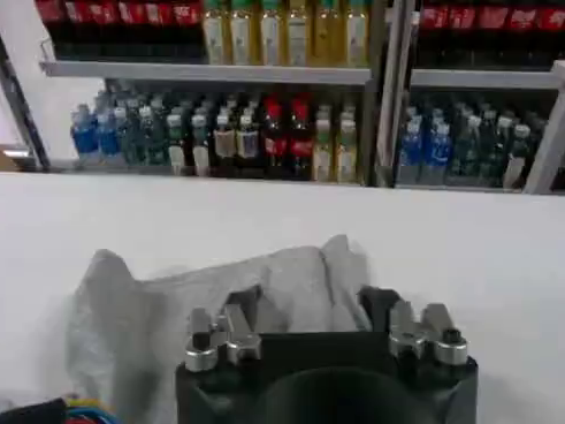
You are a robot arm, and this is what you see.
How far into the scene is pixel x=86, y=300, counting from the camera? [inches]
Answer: 7.6
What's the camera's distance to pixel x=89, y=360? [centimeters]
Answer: 18.3
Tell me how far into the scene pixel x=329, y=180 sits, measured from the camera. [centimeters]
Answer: 115.9
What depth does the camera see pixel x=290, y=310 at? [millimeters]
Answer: 223
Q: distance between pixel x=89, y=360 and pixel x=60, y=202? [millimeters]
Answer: 194
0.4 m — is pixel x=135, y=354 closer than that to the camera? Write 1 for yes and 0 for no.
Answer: 1
